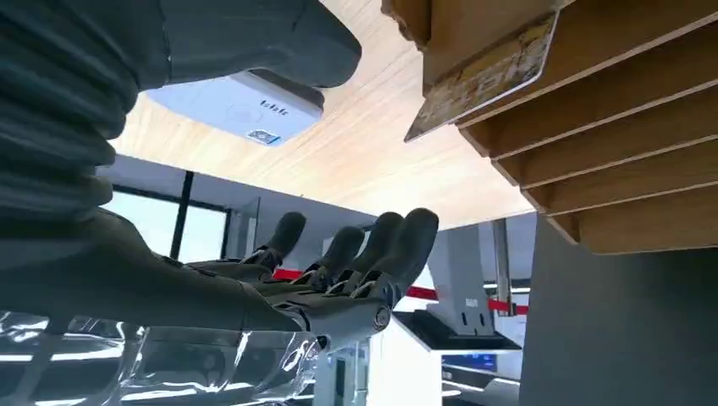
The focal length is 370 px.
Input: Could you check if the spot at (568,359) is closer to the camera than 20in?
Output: yes
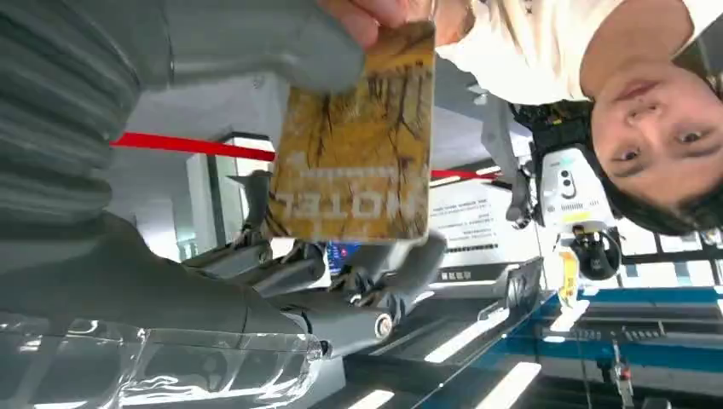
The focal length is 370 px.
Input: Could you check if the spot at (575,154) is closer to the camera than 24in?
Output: no
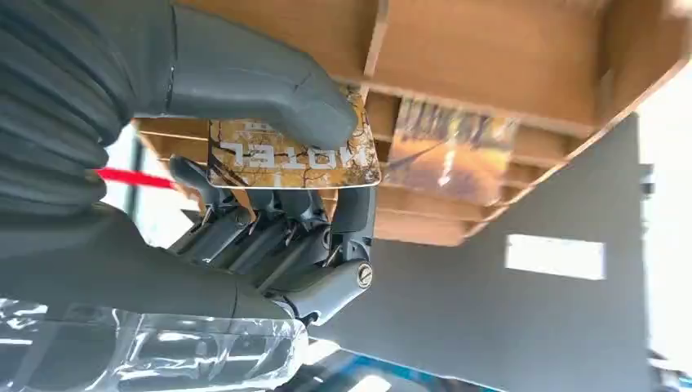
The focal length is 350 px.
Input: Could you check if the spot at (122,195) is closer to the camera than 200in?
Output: yes
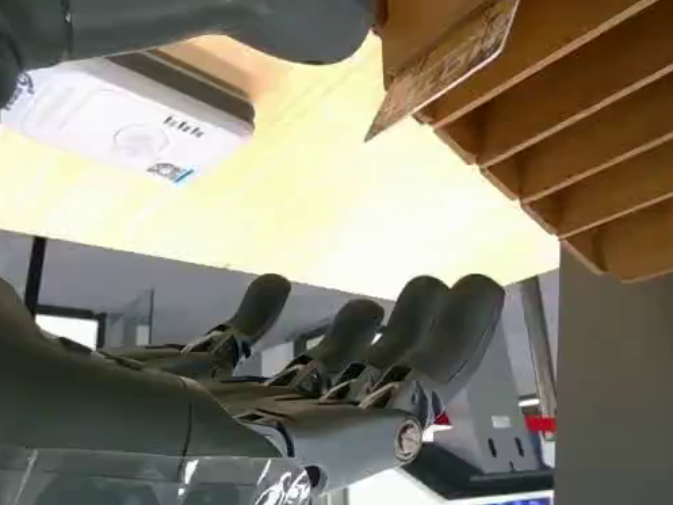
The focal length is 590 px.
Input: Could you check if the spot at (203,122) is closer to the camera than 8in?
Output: no
